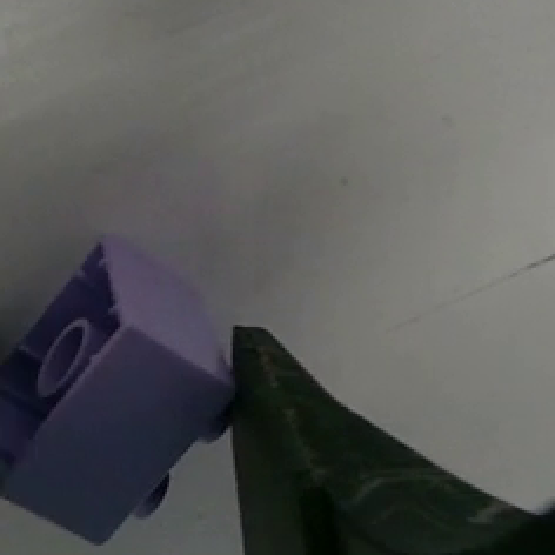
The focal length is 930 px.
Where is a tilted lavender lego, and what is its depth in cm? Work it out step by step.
Location: (114, 433)
Edge pixels: (24, 509), (194, 293)
Size in the image = √((194 - 24)² + (509 - 293)²) = 275 px
Real size ≈ 4.1 cm
Distance = focal length × real size / size in the image = 930 × 4.1 / 275 = 13.9 cm
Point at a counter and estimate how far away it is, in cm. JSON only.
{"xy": [466, 22], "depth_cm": 14.1}
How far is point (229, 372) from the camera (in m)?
0.133
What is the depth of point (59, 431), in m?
0.131
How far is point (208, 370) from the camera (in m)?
0.129
